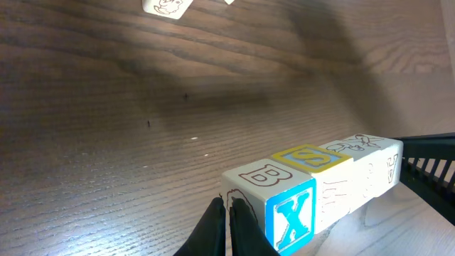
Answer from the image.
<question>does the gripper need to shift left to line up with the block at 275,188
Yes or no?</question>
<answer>no</answer>
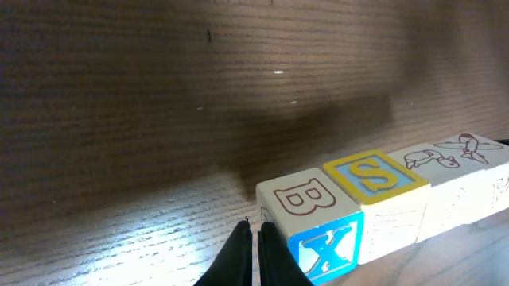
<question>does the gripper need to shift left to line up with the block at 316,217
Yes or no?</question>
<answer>no</answer>
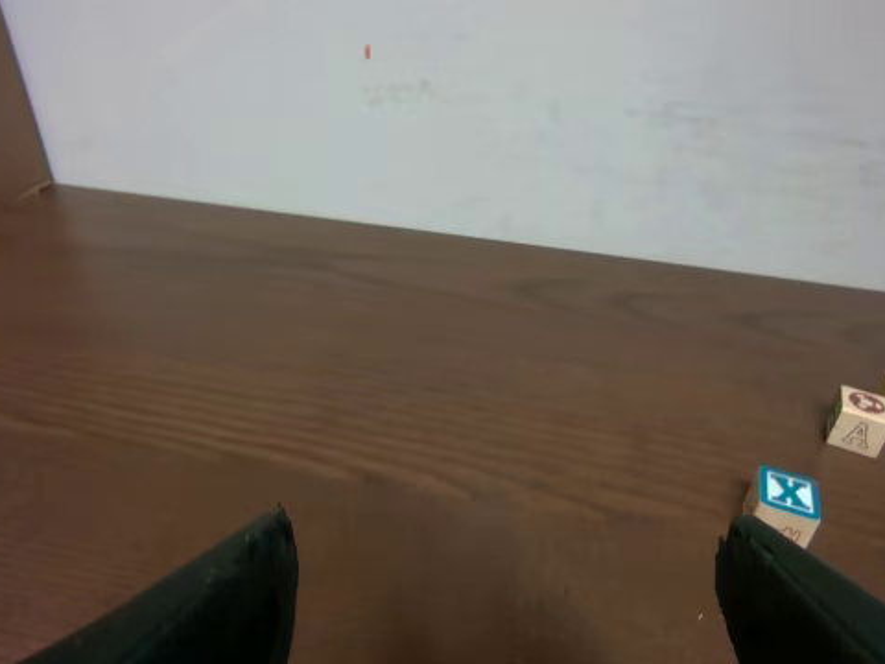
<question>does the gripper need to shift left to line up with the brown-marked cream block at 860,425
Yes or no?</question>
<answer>no</answer>
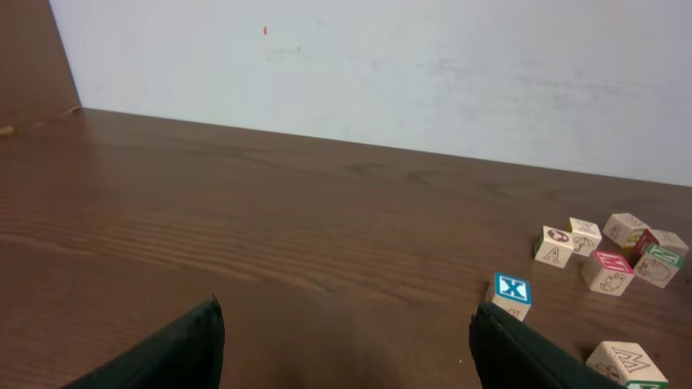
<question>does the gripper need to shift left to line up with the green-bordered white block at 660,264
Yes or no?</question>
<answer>no</answer>
